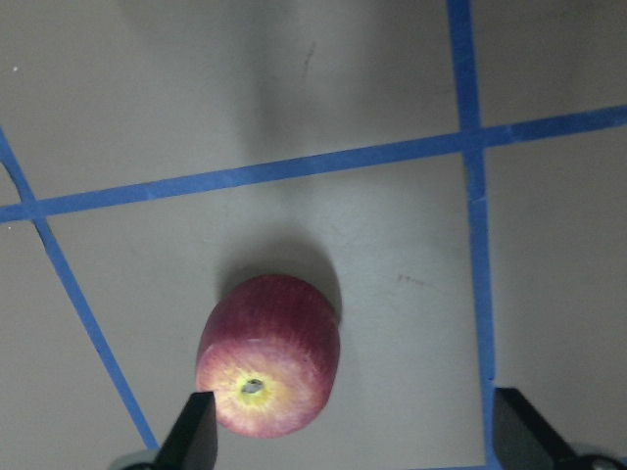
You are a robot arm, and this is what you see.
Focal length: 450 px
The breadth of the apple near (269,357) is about 7 centimeters.
